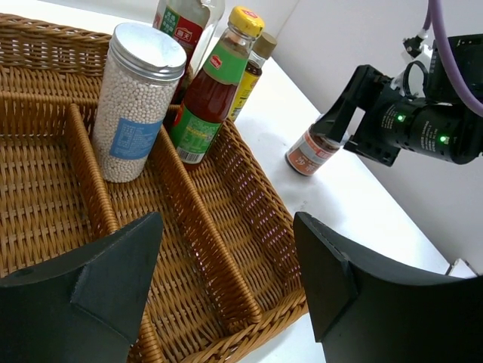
Question: More than 8 cm wide: is that true of the small jar seen at x=146, y=60?
Answer: Nope

Question: longest dimension the small jar seen at x=146, y=60
Reply in plain English.
Answer: Along its longest axis, the small jar seen at x=146, y=60 measures 15.4 cm.

Question: From the yellow-capped sauce bottle seen at x=266, y=43, how far is the yellow cap seen at x=249, y=23? Reply in plain English.
Answer: The direct distance between the yellow-capped sauce bottle seen at x=266, y=43 and the yellow cap seen at x=249, y=23 works out to 15.0 cm.

